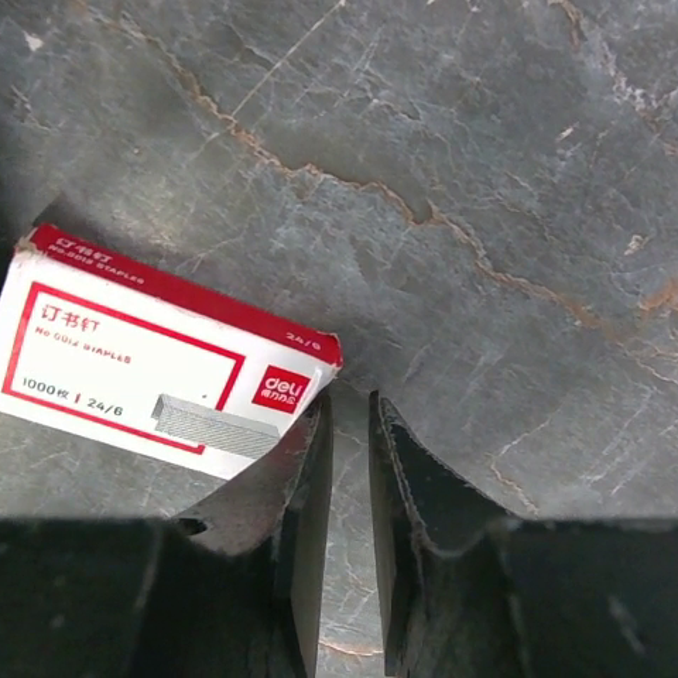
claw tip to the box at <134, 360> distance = 5.2 cm
